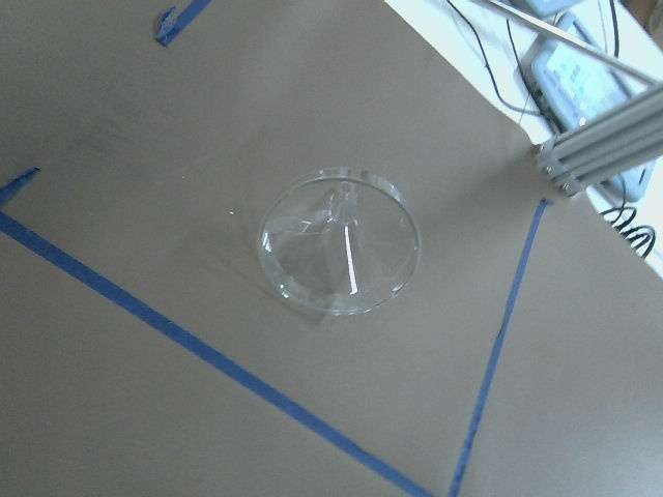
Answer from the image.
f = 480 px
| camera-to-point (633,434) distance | 536mm |
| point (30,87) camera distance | 315mm |
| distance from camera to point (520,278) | 503mm |
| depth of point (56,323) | 287mm |
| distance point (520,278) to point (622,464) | 230mm |
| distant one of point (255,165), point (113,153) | point (255,165) |
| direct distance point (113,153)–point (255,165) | 103mm |
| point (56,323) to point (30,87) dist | 157mm |
